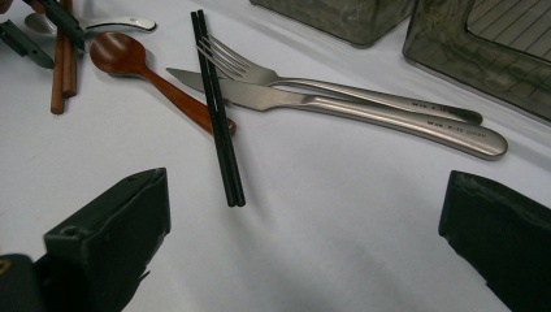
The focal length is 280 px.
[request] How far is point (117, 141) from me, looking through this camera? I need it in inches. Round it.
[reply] 8 inches.
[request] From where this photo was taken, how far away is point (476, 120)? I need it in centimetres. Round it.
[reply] 16 centimetres.
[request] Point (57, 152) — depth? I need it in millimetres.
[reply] 198 millimetres.
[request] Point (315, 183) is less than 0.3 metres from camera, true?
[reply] Yes.
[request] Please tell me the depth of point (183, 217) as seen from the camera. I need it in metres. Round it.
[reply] 0.15 metres.
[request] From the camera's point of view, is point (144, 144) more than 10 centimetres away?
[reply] Yes.
